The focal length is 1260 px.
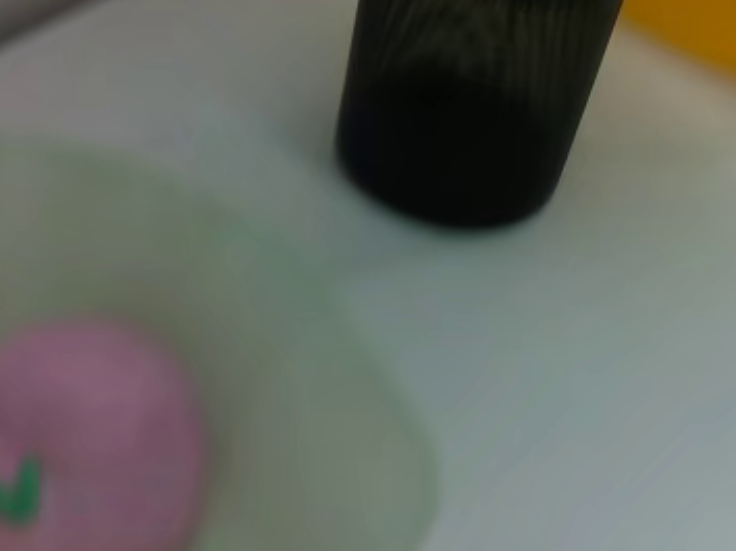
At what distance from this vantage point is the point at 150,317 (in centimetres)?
33.1

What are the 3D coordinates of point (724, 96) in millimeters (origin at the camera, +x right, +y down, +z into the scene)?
(139, -70, 487)

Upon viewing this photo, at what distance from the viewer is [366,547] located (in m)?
0.29

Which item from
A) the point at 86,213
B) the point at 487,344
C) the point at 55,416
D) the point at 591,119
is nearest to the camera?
the point at 55,416

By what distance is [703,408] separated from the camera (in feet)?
1.24

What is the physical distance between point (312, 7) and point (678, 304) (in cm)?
18.5

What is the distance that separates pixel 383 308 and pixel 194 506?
0.10 metres

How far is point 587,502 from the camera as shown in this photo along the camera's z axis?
35.0cm

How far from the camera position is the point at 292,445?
1.026ft

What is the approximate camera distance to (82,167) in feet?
1.08

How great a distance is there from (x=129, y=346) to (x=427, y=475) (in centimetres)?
7.6

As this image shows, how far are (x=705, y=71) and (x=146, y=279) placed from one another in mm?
265

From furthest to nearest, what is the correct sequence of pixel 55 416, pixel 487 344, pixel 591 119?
pixel 591 119 > pixel 487 344 > pixel 55 416

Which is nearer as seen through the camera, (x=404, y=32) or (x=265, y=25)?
(x=404, y=32)

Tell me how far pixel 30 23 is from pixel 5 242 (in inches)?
6.02

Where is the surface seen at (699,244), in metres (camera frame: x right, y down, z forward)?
(0.113, -0.011, 0.426)

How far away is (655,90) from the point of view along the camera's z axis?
19.02 inches

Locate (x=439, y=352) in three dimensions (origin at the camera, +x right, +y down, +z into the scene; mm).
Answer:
(21, 23, 378)

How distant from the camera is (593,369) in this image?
382 millimetres

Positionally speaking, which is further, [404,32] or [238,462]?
[404,32]

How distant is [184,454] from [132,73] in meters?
0.18

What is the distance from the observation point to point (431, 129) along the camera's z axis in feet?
1.27
